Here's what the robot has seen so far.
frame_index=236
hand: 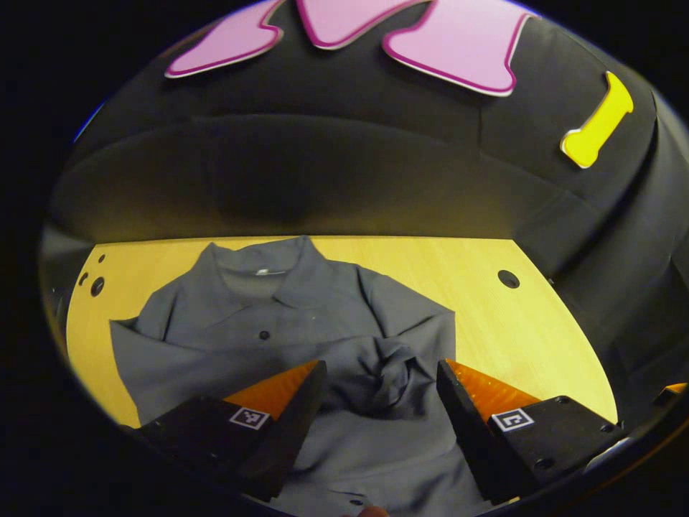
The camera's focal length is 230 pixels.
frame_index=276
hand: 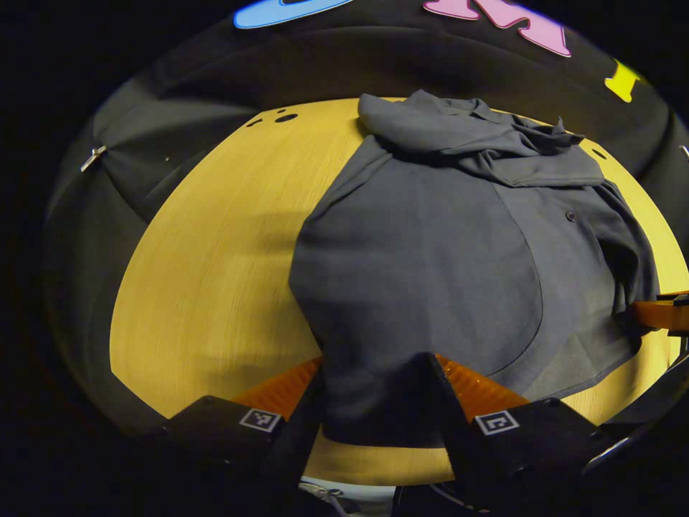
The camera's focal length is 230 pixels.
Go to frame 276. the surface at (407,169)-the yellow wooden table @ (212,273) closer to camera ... The yellow wooden table @ (212,273).
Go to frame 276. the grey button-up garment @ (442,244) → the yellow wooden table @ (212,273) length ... 8.8in.
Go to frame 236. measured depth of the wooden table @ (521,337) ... 10.7in.
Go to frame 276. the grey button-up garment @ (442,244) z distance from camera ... 7.4in.
